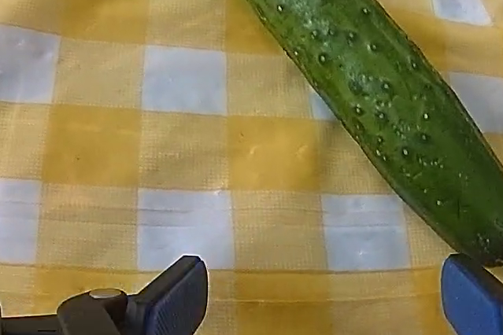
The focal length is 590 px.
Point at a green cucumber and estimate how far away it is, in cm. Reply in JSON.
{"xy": [353, 54], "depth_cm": 19.5}
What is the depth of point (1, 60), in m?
0.185
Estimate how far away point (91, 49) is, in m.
0.200
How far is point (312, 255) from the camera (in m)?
0.191
